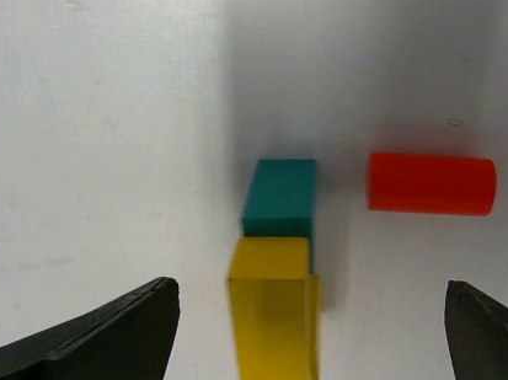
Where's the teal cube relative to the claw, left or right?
left
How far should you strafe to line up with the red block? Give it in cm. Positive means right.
4.4
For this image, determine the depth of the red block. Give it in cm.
19.2
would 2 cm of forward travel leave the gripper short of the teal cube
Yes
